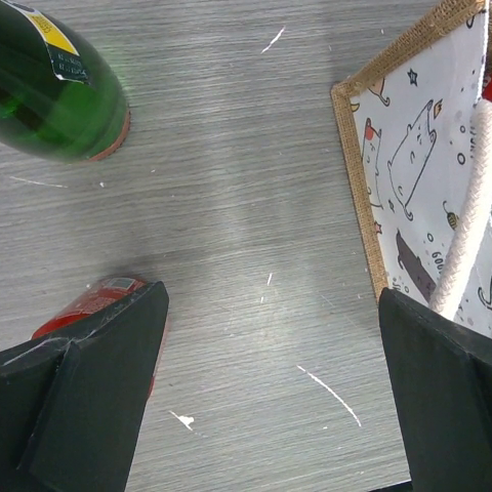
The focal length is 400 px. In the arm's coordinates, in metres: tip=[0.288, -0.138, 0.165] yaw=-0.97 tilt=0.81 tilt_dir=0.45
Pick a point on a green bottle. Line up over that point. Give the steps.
Green bottle: at (28, 79)
Where the gripper would land: (241, 252)
Offset right in the picture ≈ -0.090 m
Offset up in the picture ≈ 0.079 m
Picture right, in the arm's axes = (cos(yaw), sin(yaw)) = (cos(-0.97), sin(-0.97)) = (0.565, -0.825)
Picture up, in the arm's axes = (-sin(yaw), cos(yaw)) = (0.825, 0.565)
Move = offset right · picture right + offset up · picture up = -0.090 · (0.565, -0.825) + 0.079 · (0.825, 0.565) = (0.014, 0.119) m
Target = tip + move = (0.288, -0.138) + (0.014, 0.119) = (0.302, -0.019) m
Distance to move = √(0.014² + 0.119²) = 0.120 m
Lined up before the move (within 0.02 m)? 0.120 ≥ 0.02, so no
